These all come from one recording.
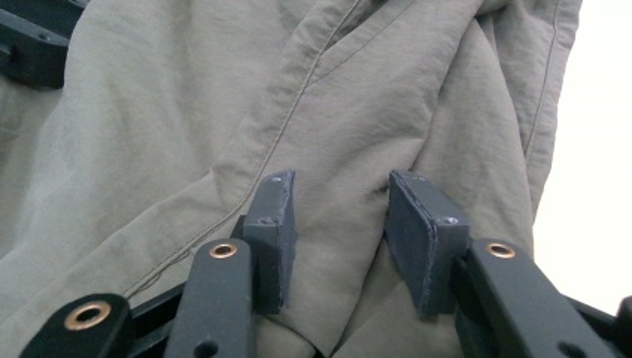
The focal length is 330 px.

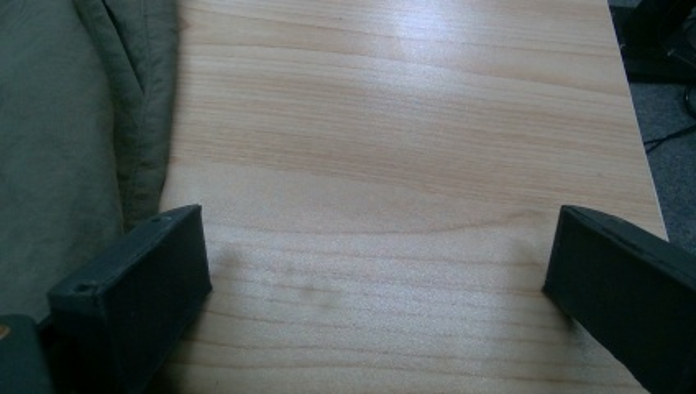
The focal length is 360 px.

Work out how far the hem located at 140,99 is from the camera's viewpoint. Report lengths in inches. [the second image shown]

About 4.7 inches.

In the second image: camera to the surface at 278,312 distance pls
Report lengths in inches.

Maybe 3.7 inches.

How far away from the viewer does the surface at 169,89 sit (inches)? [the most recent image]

The depth is 4.9 inches.

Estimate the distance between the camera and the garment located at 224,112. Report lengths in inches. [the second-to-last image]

Around 5.6 inches.

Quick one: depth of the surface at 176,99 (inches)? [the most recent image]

Approximately 5.0 inches.

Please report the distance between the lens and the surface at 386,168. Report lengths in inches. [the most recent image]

I'd say 4.5 inches.

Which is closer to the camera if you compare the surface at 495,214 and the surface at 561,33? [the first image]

The closer one is the surface at 495,214.

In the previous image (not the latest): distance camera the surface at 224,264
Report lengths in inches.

It's roughly 2.5 inches from the lens.

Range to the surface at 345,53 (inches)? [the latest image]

Close to 5.5 inches.

